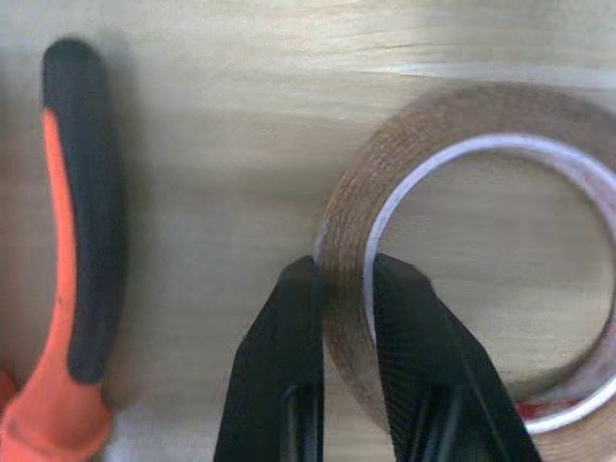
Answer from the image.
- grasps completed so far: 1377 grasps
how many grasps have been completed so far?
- 1377 grasps have been completed so far.
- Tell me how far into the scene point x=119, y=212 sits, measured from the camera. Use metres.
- ~0.098 meters
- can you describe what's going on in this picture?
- a gripper with two dark fingers is at a brownish roll of tape lying on a pale wood-look surface. off to the left there's a curved orange and black handle, with a bit of something reddish at the edge. the shot is a little blurry.
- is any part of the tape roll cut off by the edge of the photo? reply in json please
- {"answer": "yes"}
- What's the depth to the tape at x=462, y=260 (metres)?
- ~0.105 meters
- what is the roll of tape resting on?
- the roll of tape is on a light wood-look surface.
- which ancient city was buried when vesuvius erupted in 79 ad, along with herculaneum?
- pompeii
